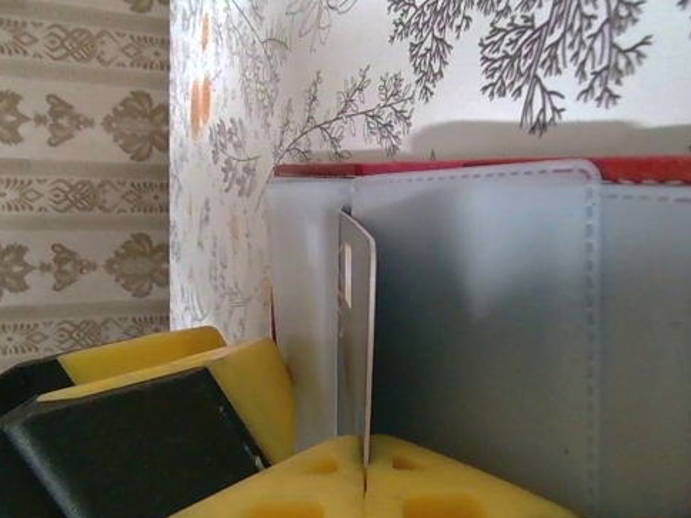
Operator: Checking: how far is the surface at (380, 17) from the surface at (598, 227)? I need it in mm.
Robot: 80 mm.
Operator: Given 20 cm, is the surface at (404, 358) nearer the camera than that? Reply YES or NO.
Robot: YES.
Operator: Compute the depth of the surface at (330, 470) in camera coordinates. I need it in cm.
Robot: 8.0 cm.
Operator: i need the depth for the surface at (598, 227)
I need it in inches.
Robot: 2.6 in.
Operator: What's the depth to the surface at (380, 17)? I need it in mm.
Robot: 124 mm.
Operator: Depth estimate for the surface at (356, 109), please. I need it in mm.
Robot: 137 mm.
